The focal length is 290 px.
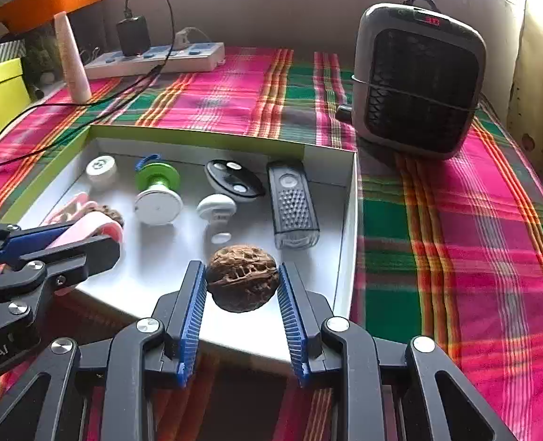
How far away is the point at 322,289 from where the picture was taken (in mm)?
166

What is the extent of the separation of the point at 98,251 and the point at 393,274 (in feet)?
0.551

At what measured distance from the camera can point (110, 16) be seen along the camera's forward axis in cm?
46.6

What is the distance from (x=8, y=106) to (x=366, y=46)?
53.9 centimetres

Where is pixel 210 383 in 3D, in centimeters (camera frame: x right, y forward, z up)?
(-2.9, 13.2, -8.5)

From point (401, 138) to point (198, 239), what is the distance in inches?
7.49

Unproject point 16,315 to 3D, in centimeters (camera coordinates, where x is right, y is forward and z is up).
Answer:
(-7.6, 6.0, -3.2)

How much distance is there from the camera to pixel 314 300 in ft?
0.313

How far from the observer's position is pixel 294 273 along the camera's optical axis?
110mm

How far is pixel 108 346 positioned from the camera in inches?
2.76

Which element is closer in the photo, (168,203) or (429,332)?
(429,332)

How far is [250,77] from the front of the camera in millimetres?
359

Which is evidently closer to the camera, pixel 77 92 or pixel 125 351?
pixel 125 351

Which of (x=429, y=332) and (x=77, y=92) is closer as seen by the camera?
(x=429, y=332)

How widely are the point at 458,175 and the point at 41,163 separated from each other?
43.7 cm

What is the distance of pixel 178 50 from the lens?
383 mm

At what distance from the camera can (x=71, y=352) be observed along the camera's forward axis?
0.059 metres

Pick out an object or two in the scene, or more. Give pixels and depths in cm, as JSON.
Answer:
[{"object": "grater", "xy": [292, 206], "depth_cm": 17.8}, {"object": "walnut", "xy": [242, 282], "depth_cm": 10.7}]
